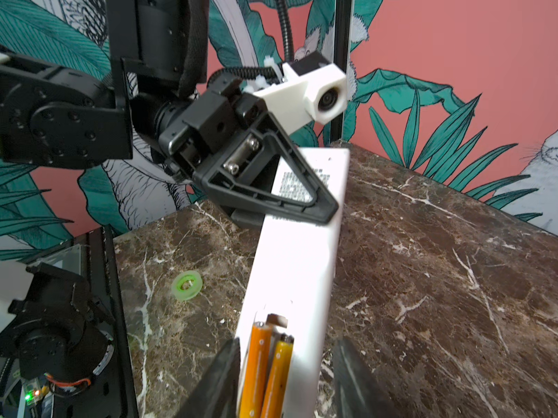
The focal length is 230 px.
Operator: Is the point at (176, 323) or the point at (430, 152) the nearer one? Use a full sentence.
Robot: Of the point at (430, 152) and the point at (176, 323), the one nearer the lens is the point at (176, 323).
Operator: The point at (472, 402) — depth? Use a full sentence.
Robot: The point at (472, 402) sits 0.262 m from the camera.
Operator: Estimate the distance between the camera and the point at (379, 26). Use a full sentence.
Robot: Measured from the camera, the point at (379, 26) is 0.600 m away.
